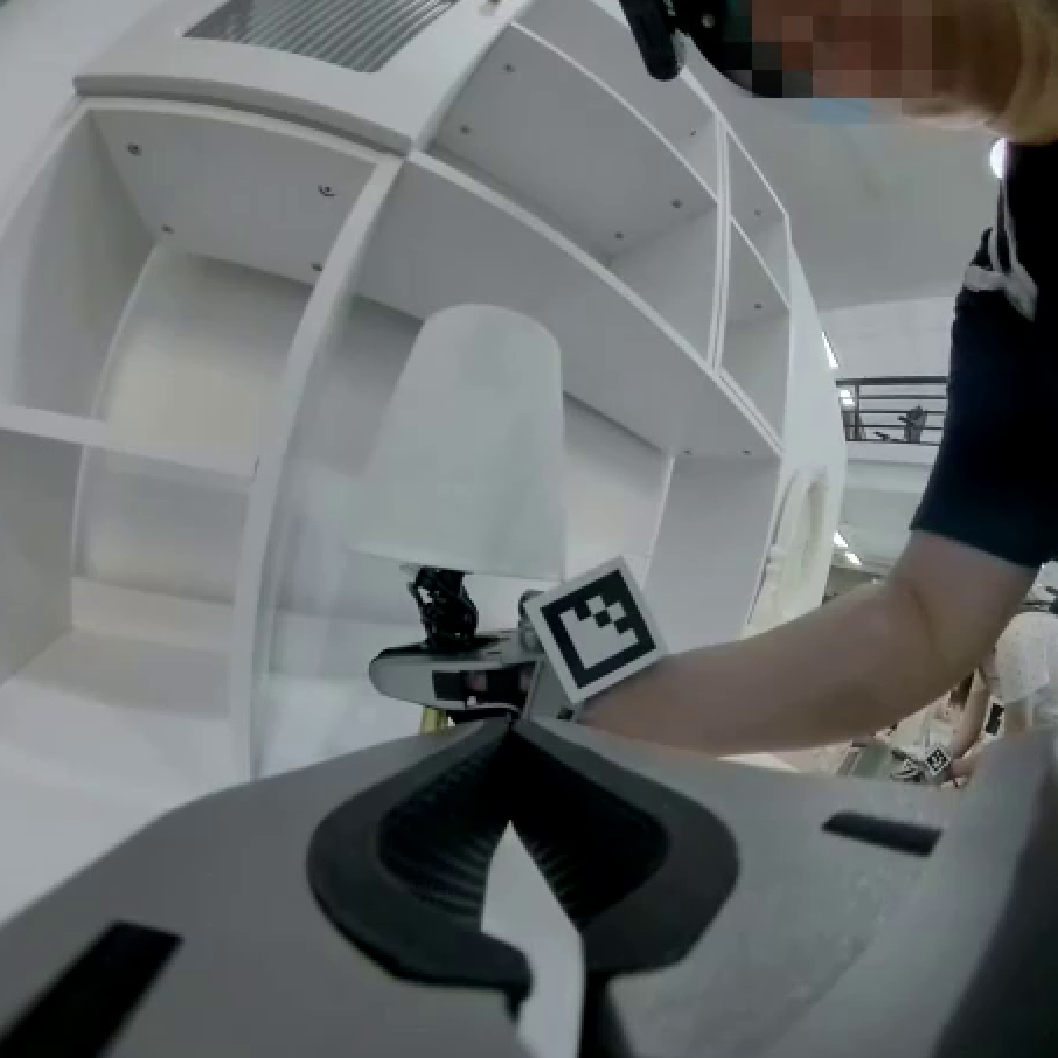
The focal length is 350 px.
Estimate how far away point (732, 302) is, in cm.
56.3
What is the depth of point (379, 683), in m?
0.225
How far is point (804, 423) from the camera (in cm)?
121.2
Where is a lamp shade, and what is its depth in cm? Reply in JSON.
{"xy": [468, 437], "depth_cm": 18.7}
